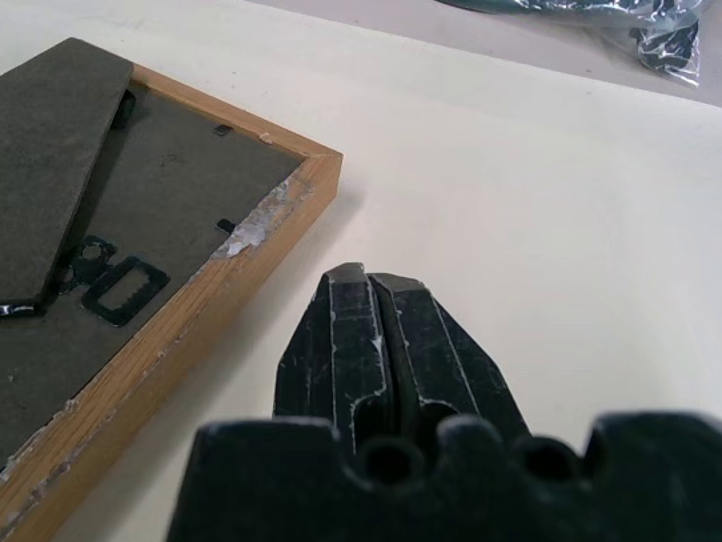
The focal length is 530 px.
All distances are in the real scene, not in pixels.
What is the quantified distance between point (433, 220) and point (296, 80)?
111mm

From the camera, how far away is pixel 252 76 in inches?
10.09

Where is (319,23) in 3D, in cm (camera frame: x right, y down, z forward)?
(-2.5, -14.6, 30.7)

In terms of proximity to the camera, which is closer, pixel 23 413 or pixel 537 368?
pixel 23 413

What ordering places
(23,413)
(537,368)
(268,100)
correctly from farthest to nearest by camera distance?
(268,100) → (537,368) → (23,413)

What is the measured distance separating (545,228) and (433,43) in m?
0.160

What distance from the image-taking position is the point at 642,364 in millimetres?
174

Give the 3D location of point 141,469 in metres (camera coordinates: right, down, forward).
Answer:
(-0.055, 0.050, 0.128)

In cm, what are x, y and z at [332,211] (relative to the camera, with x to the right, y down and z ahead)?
(-1.1, -2.3, 19.9)

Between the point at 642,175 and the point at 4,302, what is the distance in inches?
10.26

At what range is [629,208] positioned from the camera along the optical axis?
0.231 m

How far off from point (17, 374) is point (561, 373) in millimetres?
151

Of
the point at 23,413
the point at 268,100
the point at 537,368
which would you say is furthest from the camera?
the point at 268,100

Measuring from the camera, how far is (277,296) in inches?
6.61

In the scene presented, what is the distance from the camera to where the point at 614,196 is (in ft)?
0.774

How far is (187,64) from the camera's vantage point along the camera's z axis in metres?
0.255

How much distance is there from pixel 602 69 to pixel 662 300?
0.600ft

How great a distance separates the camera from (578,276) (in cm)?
19.6

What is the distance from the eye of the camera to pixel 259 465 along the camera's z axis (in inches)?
2.18

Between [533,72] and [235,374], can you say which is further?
[533,72]

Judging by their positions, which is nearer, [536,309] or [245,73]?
[536,309]

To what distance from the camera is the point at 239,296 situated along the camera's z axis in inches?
6.12
